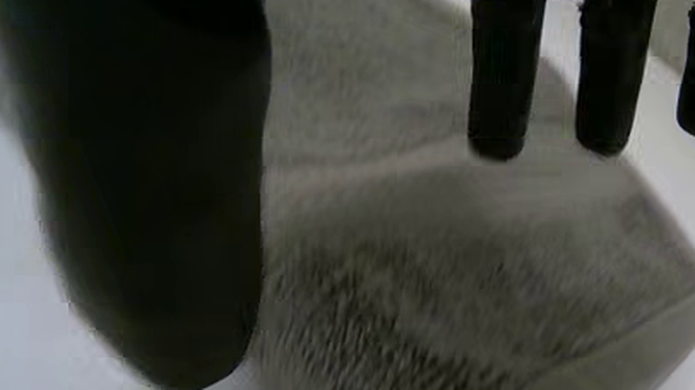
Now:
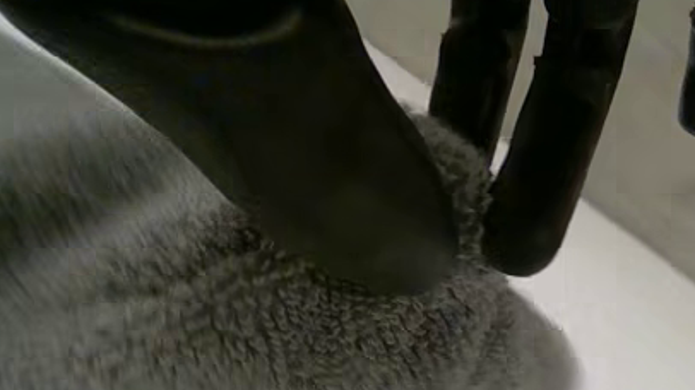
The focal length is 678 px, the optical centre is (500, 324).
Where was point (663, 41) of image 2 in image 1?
out of view
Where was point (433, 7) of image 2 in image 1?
out of view
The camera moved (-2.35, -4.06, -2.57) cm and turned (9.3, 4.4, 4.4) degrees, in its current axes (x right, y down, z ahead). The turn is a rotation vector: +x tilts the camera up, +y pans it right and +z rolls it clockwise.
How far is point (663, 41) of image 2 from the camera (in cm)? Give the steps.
Same point in image 1: out of view, so can't triangulate
Depth ≈ 66.3 cm
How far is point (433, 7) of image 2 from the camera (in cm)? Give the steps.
Same point in image 1: out of view, so can't triangulate
Depth ≈ 77.8 cm
